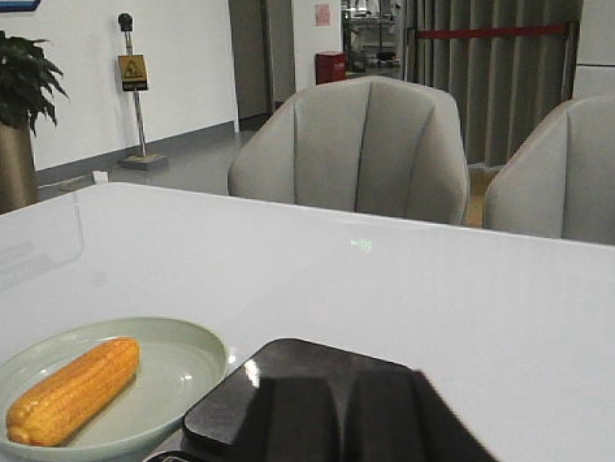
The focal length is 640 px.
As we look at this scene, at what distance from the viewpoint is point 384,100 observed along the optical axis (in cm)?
128.1

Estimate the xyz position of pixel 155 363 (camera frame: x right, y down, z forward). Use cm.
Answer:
(-13.7, 12.0, 58.2)

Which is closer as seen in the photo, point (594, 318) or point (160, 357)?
point (160, 357)

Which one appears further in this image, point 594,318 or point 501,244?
point 501,244

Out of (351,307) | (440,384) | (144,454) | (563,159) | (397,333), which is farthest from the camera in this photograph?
(563,159)

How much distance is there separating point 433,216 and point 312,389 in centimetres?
107.4

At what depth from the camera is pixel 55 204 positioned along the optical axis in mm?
1104

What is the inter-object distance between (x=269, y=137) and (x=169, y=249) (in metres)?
0.487

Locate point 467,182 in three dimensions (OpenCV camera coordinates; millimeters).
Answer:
(280, -84, 1115)

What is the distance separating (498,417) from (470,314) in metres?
0.178

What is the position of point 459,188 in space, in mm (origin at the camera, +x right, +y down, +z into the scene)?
(265, -75, 1109)

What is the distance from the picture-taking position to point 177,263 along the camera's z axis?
2.735 feet

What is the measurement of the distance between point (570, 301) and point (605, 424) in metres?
0.221

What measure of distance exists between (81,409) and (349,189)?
0.900 meters

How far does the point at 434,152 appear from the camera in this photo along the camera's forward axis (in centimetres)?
116.1

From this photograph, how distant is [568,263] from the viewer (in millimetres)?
784

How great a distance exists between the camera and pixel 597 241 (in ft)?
3.613

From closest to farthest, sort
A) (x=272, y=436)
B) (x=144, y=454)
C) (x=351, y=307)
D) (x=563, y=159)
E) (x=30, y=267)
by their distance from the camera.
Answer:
1. (x=272, y=436)
2. (x=144, y=454)
3. (x=351, y=307)
4. (x=30, y=267)
5. (x=563, y=159)

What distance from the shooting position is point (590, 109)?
1106 millimetres

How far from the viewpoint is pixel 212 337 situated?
58.2 centimetres

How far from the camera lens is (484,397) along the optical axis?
1.727 ft

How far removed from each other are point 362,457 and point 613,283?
2.388 feet

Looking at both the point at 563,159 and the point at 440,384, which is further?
the point at 563,159
